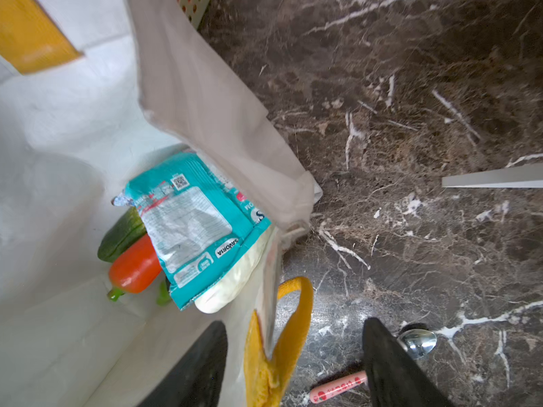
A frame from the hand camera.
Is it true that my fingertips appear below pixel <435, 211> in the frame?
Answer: Yes.
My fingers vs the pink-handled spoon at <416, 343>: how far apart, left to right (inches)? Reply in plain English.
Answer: The arm's lateral step to align the jaws with the pink-handled spoon at <416, 343> is 6.1in right.
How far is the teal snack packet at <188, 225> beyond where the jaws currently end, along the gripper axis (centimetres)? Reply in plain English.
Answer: Ignoring sideways offset, the teal snack packet at <188, 225> is ahead of the fingertips along the gripper's pointing direction by 10.4cm.
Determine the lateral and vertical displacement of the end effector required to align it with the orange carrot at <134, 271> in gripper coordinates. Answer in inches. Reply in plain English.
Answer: To center the orange carrot at <134, 271> on the tool axis, the gripper moves 6.3in left and 2.9in down.
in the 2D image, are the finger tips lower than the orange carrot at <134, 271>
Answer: Yes.
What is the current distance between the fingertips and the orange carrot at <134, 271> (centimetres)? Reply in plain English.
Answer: The separation between the fingertips and the orange carrot at <134, 271> measures 21.0cm.
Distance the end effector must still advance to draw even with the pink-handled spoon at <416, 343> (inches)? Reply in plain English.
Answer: Only counting the approach direction, the pink-handled spoon at <416, 343> is forward of the fingertip plane by 4.7in.
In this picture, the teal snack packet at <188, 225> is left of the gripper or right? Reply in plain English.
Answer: To center on the teal snack packet at <188, 225>, the arm must translate left.
